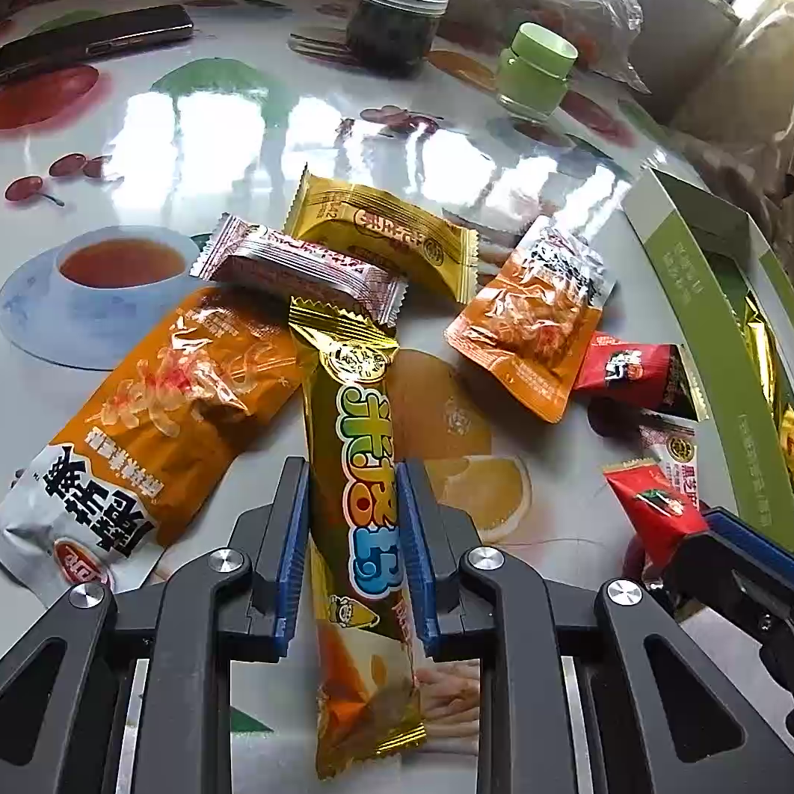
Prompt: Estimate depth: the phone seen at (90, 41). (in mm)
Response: About 234 mm

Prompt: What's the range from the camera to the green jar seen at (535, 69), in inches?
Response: About 10.3 in

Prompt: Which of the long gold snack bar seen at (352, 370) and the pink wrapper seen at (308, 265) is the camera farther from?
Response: The pink wrapper

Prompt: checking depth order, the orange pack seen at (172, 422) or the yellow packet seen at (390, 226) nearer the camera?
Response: The orange pack

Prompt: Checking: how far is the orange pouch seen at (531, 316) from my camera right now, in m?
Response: About 0.177 m

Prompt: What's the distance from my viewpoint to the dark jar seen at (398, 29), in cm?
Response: About 26.7 cm

